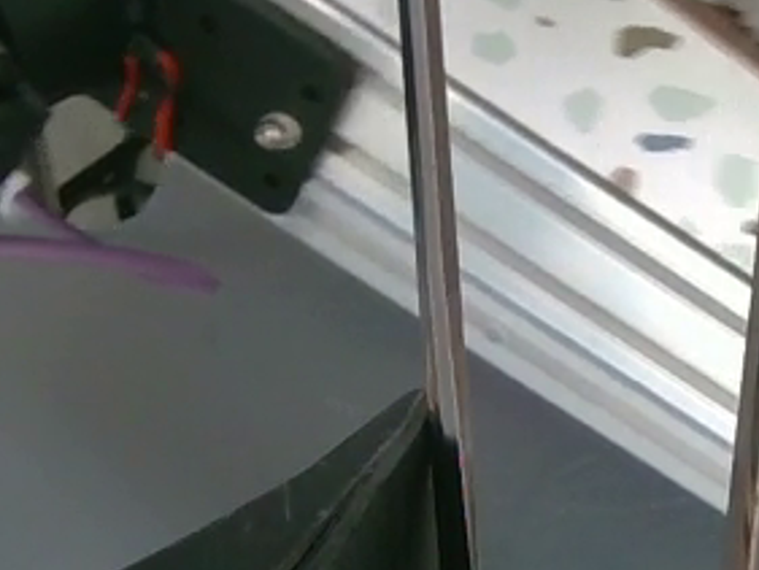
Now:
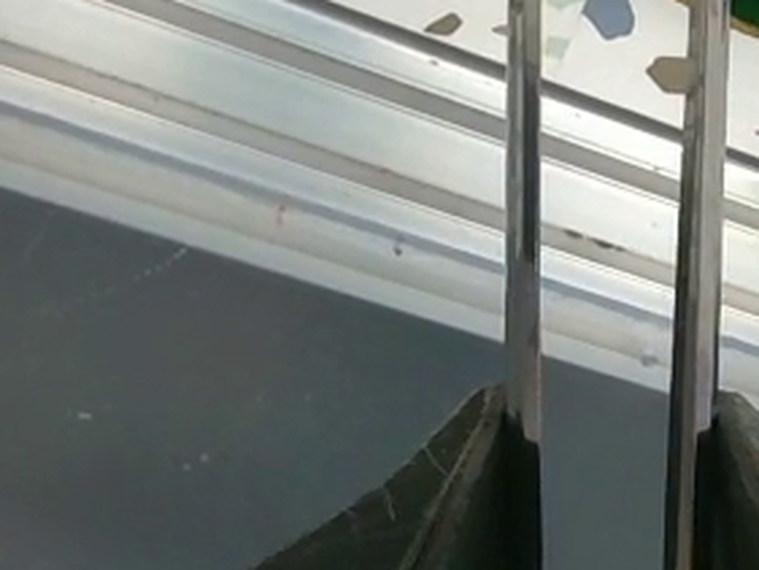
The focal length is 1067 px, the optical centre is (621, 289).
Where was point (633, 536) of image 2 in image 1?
out of view
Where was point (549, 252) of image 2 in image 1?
out of view
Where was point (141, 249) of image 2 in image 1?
[658, 488]
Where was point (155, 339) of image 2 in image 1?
[629, 549]
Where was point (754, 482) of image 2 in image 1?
on the gripper
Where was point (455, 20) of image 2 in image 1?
out of view
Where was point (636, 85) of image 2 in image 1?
out of view
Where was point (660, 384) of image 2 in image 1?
out of view
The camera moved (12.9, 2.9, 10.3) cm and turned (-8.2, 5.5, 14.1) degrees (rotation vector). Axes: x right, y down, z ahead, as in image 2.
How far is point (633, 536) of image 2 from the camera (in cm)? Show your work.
Same point in image 1: out of view, so can't triangulate
Depth by eye: about 39.7 cm
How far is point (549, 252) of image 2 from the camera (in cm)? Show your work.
Same point in image 1: out of view, so can't triangulate
Depth by eye: about 31.6 cm
